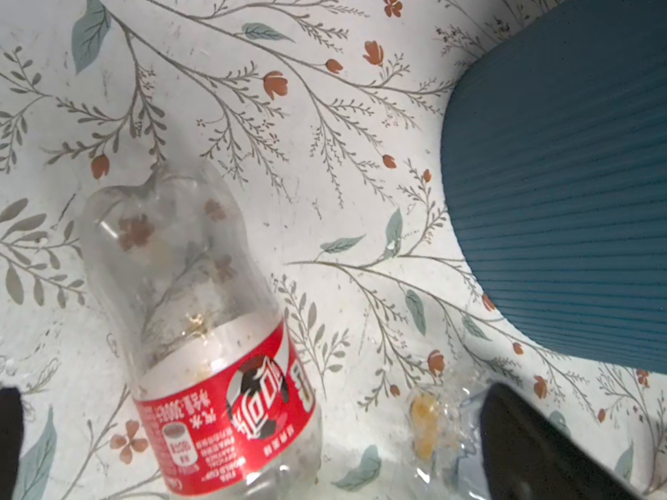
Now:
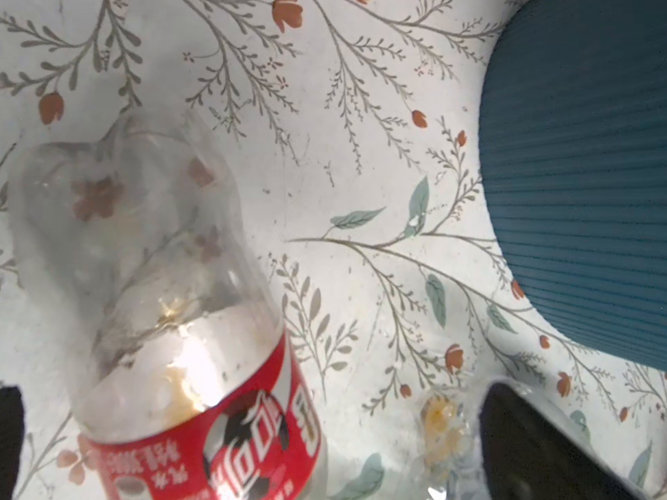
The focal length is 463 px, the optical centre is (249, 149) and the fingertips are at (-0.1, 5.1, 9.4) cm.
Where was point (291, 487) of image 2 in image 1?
[292, 430]
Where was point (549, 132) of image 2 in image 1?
[503, 165]
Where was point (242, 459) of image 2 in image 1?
[254, 405]
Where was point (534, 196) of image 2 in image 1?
[497, 218]
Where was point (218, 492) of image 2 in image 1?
[238, 429]
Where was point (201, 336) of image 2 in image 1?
[220, 340]
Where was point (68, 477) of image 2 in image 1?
[119, 457]
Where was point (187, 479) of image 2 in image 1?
[215, 419]
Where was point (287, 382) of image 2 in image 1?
[286, 355]
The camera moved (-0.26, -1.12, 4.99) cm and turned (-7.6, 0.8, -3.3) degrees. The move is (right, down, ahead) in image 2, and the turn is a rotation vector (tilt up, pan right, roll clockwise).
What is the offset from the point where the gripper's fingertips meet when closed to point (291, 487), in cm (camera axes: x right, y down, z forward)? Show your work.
In image 1: (292, 430)
Lens distortion: small
With the camera's turn undone = (292, 430) rotated by (7.6, -0.8, 3.3) degrees = (269, 353)
Disparity in y = 353 − 487 = -134 px
Pixels from centre = 353 − 149 = 204 px
Depth = (focal length × move down − pixels from centre × move ahead) ÷ disparity = (463 × (-1.12) − 204 × 4.99) ÷ (-134) = (-518.56 − 1017.96) ÷ (-134) = -1536.52 ÷ (-134) = 11.5 cm
Right of the camera ≈ 1.0 cm
Down from the camera ≈ 7.9 cm
Offset = (right, down, depth) − fingertips = (1.0, 7.9, 11.5) − (-0.1, 5.1, 9.4) = (1.1, 2.8, 2.1) cm
Between the fingers? no
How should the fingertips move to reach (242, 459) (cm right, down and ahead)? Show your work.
In image 1: (254, 405)
Lens distortion: small
With the camera's turn undone = (254, 405) rotated by (7.6, -0.8, 3.3) degrees = (235, 330)
Disparity in y = 330 − 459 = -129 px
Pixels from centre = 330 − 149 = 181 px
Depth = (focal length × move down − pixels from centre × move ahead) ÷ disparity = (463 × (-1.12) − 181 × 4.99) ÷ (-129) = (-518.56 − 903.19) ÷ (-129) = -1421.75 ÷ (-129) = 11.0 cm
Right of the camera ≈ -0.2 cm
Down from the camera ≈ 6.9 cm
Offset = (right, down, depth) − fingertips = (-0.2, 6.9, 11.0) − (-0.1, 5.1, 9.4) = (-0.1, 1.8, 1.6) cm
Between the fingers? no
